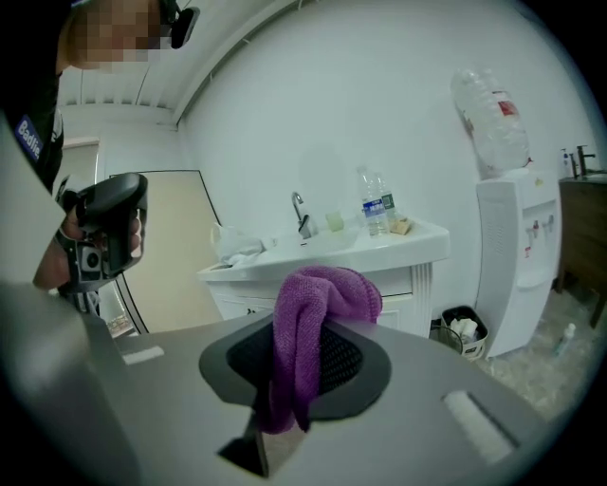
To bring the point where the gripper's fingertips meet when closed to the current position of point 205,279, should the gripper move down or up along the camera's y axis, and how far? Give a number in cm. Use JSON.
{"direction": "down", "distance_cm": 15.2}

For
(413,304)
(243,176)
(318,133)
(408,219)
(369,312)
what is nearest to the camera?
(369,312)

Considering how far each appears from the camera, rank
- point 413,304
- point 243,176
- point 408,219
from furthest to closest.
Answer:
1. point 243,176
2. point 408,219
3. point 413,304

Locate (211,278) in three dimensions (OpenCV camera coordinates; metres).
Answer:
(-0.446, 0.183, 0.619)

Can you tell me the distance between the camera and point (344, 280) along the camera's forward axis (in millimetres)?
96

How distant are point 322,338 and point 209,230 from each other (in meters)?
1.469

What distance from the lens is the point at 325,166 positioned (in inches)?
29.91

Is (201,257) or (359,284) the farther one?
(201,257)

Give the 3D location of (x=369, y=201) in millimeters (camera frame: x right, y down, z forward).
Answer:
(200, -120, 406)

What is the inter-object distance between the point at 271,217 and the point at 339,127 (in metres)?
0.716

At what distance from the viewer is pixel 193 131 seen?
1.239 metres

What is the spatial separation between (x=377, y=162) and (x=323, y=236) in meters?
0.483

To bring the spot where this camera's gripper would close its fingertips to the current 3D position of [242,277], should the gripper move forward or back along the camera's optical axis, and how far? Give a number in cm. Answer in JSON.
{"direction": "forward", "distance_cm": 37.5}

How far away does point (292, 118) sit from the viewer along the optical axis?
760mm

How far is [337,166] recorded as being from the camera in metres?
0.734

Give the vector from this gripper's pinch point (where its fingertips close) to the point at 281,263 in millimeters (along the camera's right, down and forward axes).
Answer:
(-53, 7, 272)

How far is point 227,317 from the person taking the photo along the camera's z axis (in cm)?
75.7

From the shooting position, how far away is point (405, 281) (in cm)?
29.5

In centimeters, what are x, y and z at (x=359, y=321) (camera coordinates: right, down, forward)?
(3.6, 5.2, 8.2)

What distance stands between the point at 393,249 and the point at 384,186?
562 millimetres

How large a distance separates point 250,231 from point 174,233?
663mm

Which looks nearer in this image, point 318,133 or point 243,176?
point 318,133

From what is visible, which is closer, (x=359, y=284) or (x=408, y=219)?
(x=359, y=284)

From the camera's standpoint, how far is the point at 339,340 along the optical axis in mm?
69

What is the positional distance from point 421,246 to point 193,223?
1520 mm

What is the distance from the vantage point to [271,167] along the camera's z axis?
2.984 feet

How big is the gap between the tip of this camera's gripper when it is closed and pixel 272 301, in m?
0.452
